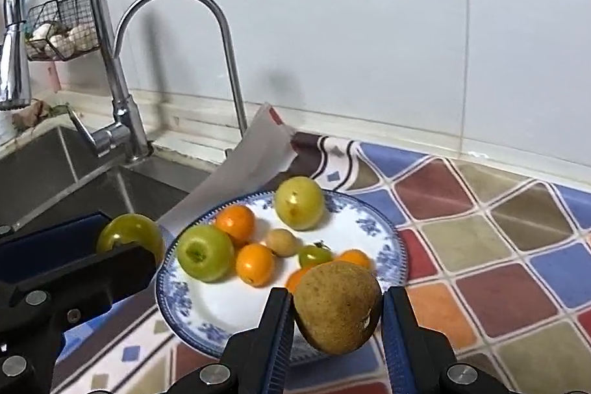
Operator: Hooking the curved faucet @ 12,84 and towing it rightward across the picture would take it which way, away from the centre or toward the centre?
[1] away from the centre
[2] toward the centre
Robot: 2
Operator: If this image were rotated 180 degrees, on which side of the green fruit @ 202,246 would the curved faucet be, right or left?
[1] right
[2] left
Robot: 1
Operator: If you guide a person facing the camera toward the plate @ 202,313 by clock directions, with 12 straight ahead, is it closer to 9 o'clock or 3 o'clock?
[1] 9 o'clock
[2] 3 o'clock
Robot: 2
